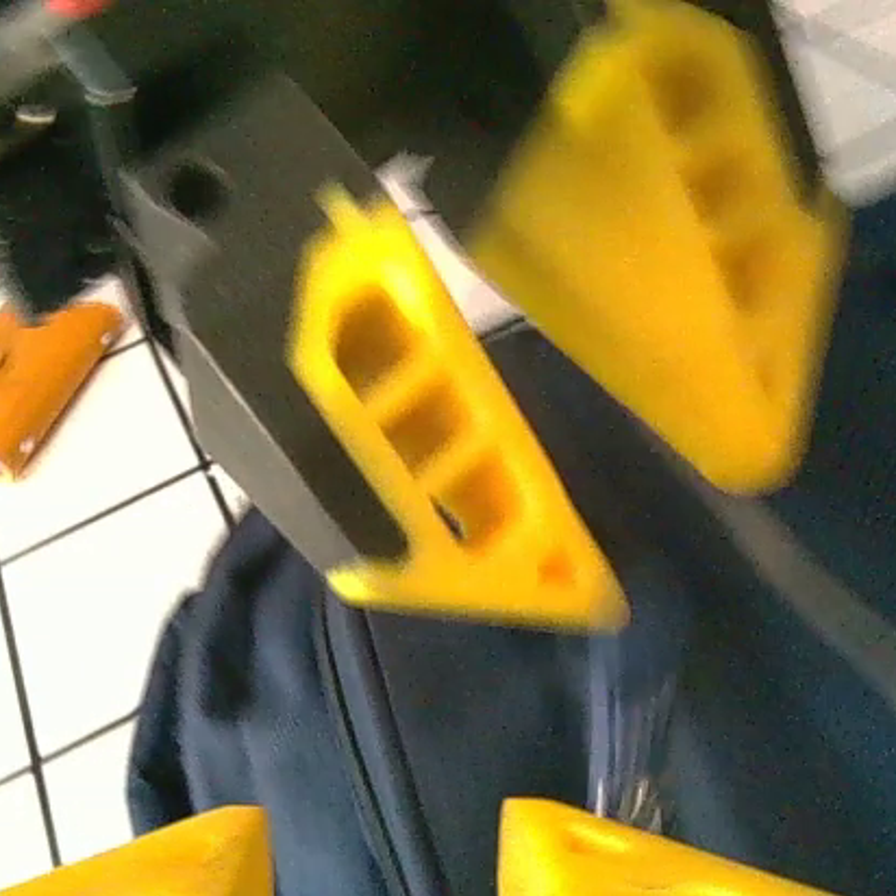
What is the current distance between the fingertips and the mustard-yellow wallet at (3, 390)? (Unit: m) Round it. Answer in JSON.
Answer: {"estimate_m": 0.37}
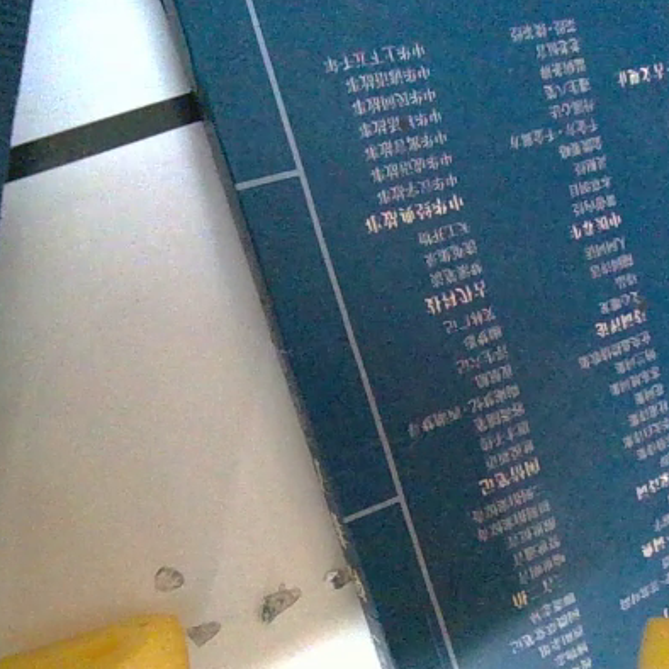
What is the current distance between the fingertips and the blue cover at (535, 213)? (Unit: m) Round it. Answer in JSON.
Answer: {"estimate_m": 0.07}
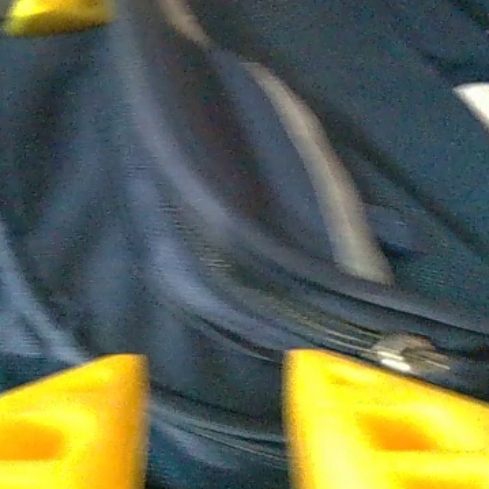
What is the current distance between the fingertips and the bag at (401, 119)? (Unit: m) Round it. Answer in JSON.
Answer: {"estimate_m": 0.15}
